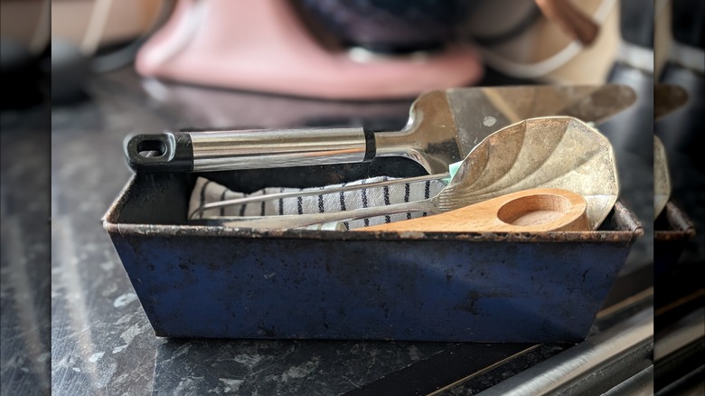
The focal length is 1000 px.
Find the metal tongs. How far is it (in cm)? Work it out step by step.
Position in the image: (501, 174)
Opposite edges: (226, 225), (609, 153)
Apparent span = √((609 − 226)² + (225 − 153)²) = 390 px
Physical span ≈ 19.0 cm
Depth = focal length × physical span ÷ apparent span = 1000 × 19.0 ÷ 390 = 48.7 cm
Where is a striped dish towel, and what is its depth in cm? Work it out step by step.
Position in the image: (317, 202)
Opposite edges: (189, 202), (444, 185)
Apparent span = √((444 − 189)² + (202 − 185)²) = 256 px
Physical span ≈ 12.9 cm
Depth = focal length × physical span ÷ apparent span = 1000 × 12.9 ÷ 256 = 50.4 cm
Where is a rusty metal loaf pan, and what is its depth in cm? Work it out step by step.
Position in the image: (356, 273)
Opposite edges: (121, 259), (606, 291)
Apparent span = √((606 − 121)² + (291 − 259)²) = 486 px
Physical span ≈ 22.3 cm
Depth = focal length × physical span ÷ apparent span = 1000 × 22.3 ÷ 486 = 45.9 cm
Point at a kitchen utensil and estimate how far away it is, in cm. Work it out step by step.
Position in the image: (415, 142)
Opposite edges: (129, 164), (632, 99)
Apparent span = √((632 − 129)² + (164 − 99)²) = 507 px
Physical span ≈ 25.6 cm
Depth = focal length × physical span ÷ apparent span = 1000 × 25.6 ÷ 507 = 50.5 cm
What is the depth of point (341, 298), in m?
0.466
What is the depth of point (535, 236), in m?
0.436
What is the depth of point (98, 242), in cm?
60.4
